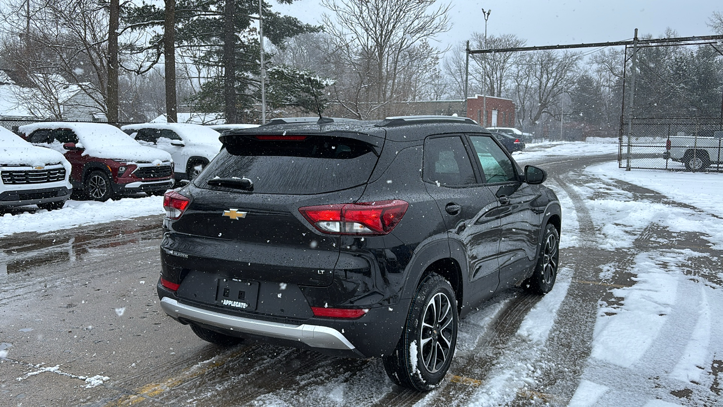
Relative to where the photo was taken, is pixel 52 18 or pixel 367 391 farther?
pixel 52 18

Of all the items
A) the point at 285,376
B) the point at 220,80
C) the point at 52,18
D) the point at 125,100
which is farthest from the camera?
the point at 125,100

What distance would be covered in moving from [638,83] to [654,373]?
62.8 meters

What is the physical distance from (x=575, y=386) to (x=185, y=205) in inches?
107

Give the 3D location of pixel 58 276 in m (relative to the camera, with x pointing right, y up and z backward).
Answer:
(-3.38, -0.81, -6.04)

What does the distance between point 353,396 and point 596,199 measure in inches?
449

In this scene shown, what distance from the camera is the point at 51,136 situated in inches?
517

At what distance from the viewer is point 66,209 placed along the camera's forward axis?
10492 millimetres

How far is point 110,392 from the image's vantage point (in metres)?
3.29

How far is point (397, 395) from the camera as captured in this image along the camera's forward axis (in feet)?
10.8

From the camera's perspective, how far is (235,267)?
3.09 meters

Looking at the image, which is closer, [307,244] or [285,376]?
[307,244]

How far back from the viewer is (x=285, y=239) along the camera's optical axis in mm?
2996

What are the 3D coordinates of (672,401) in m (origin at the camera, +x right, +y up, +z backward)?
(1.86, -1.18, -3.23)

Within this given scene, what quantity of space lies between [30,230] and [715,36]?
2357 cm

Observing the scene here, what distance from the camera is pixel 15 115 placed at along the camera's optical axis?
27.9 meters

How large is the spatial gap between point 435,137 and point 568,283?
309 cm

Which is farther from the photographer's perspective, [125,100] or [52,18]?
[125,100]

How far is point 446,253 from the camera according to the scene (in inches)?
134

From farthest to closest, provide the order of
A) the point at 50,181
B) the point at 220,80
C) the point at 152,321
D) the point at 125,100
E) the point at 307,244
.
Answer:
the point at 125,100
the point at 220,80
the point at 50,181
the point at 152,321
the point at 307,244

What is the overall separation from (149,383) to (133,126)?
47.5ft

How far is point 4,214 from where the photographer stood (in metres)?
10.6

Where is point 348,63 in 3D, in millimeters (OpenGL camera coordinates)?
(-696, 7303, -28250)
